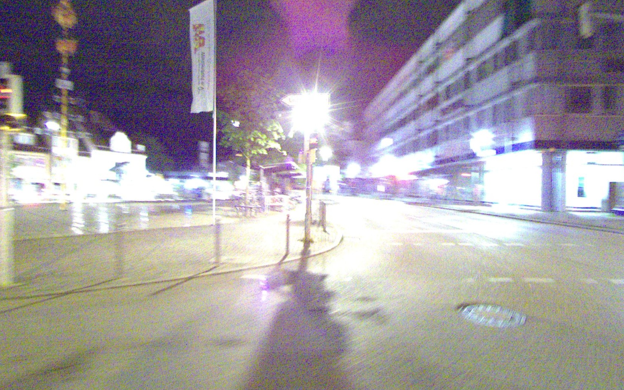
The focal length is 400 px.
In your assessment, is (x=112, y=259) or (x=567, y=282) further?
(x=112, y=259)

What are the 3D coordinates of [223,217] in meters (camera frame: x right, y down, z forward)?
(-3.35, 0.83, 14.70)

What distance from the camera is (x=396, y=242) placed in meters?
10.5

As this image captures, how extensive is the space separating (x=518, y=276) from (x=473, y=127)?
26963 millimetres

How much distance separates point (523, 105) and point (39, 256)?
26113mm

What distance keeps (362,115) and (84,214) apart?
65629mm

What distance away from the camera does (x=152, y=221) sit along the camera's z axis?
1337cm

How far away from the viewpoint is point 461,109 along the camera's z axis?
31587 millimetres

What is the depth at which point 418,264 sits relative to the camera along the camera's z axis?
7804mm

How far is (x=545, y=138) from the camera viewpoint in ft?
76.3

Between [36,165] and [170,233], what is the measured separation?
52.5 m

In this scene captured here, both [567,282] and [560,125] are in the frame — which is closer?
[567,282]

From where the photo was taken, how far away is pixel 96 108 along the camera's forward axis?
213ft

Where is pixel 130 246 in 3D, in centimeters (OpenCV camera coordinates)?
(-412, 113, 876)

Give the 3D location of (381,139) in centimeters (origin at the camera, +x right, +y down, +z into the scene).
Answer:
(1027, -796, 5935)

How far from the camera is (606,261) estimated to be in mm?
8161

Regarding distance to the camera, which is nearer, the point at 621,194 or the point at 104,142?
the point at 621,194

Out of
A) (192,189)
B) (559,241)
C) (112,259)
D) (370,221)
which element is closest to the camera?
(112,259)

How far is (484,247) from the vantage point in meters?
9.82

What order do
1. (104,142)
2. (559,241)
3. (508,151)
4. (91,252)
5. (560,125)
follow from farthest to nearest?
(104,142)
(508,151)
(560,125)
(559,241)
(91,252)

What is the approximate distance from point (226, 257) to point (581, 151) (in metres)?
24.2

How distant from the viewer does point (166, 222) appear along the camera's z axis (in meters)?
13.1

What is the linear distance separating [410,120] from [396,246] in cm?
3838
